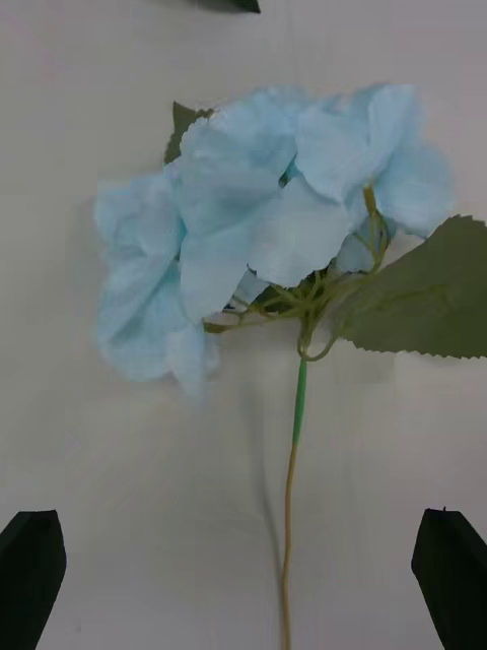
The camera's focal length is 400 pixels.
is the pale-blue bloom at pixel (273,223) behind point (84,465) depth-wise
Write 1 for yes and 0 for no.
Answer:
0
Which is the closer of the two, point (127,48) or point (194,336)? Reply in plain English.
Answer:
Point (194,336) is closer to the camera.
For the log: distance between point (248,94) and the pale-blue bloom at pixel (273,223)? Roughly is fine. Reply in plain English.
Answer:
Roughly 115 millimetres in a straight line.
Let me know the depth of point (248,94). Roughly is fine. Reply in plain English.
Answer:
197 millimetres from the camera.
